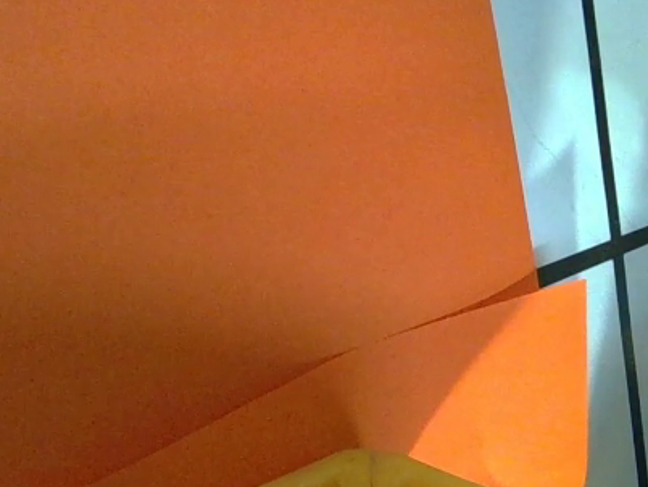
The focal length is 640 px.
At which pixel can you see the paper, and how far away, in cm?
(163,154), 7.9 cm

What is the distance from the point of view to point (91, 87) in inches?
2.92

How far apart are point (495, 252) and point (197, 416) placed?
58mm

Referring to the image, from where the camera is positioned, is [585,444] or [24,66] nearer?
[24,66]

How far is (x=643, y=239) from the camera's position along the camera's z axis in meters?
0.136

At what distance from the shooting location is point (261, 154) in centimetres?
8.6

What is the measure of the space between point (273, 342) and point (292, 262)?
0.037ft

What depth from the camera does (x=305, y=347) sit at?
89mm

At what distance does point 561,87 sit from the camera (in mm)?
120

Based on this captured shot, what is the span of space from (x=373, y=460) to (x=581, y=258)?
64 millimetres

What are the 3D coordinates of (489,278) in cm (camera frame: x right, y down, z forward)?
(2.8, 0.6, 10.9)

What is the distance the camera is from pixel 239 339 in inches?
3.32

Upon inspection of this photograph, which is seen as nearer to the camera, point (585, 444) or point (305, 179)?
point (305, 179)

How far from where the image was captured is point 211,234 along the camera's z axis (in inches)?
3.23

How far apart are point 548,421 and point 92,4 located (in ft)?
0.332

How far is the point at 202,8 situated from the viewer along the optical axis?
3.19 inches

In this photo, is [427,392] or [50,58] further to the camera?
[427,392]

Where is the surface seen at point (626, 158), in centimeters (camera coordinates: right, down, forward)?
(6.4, -1.8, 13.2)
